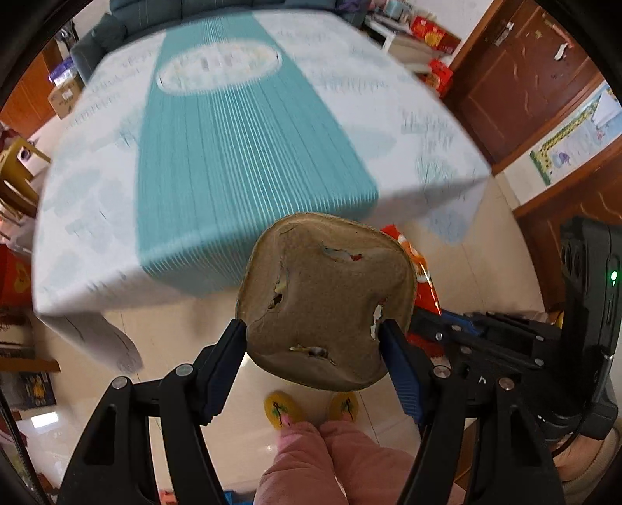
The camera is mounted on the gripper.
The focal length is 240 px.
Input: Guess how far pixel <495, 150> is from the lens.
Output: Roughly 1332 millimetres from the viewpoint.
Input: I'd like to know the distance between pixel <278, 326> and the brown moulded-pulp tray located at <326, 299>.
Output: My estimate is 23 millimetres.
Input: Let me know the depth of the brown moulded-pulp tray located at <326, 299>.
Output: Its depth is about 97 millimetres.
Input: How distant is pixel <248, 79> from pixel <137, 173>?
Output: Around 196 millimetres, point to point.
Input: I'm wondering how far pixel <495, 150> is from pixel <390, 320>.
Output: About 2118 millimetres, straight-line.
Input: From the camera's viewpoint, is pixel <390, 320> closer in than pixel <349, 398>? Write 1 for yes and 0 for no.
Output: 1
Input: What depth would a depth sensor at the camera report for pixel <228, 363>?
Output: About 87 millimetres.
